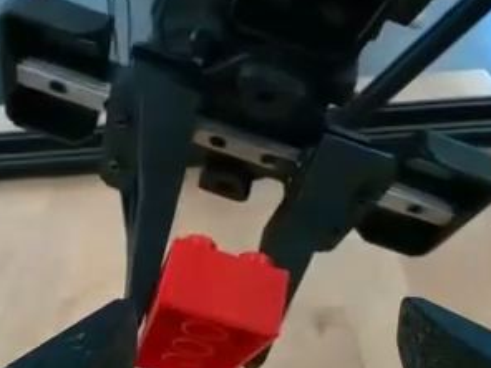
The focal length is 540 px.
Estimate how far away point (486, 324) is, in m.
0.388
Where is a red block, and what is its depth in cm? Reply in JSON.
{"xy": [214, 319], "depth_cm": 13.2}
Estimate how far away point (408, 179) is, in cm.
20.1
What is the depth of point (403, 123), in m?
0.577
